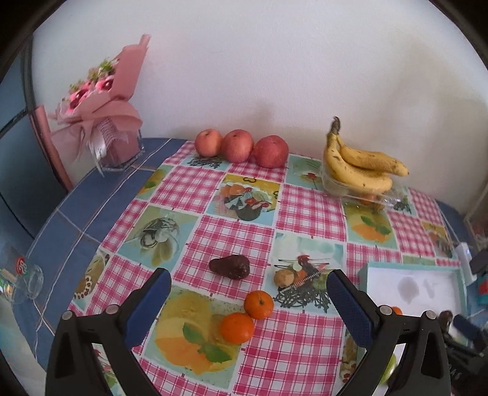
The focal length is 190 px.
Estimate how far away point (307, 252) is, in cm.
27.3
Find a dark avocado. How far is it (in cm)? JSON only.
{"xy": [230, 267], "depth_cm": 23.3}
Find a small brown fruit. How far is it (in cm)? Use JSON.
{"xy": [283, 277], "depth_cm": 22.9}
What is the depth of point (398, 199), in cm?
27.6
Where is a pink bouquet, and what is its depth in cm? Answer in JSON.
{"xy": [105, 100], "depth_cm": 24.0}
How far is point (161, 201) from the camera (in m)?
0.340
